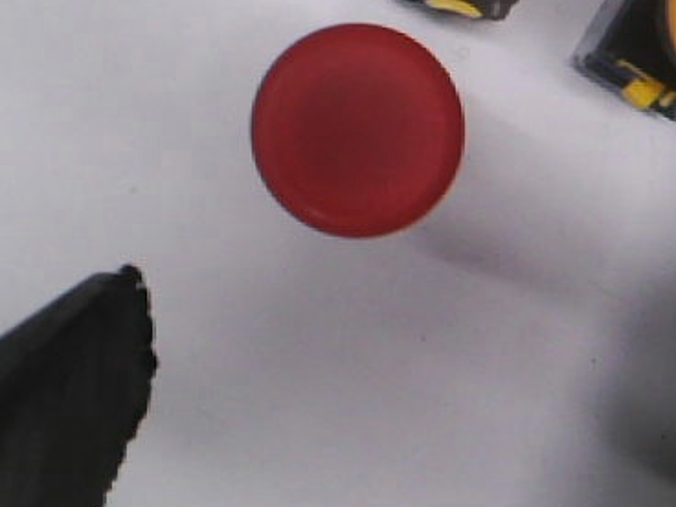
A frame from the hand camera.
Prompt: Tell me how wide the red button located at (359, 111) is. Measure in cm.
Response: The red button located at (359, 111): about 3.8cm.

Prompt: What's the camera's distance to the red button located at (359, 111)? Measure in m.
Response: 0.161m.

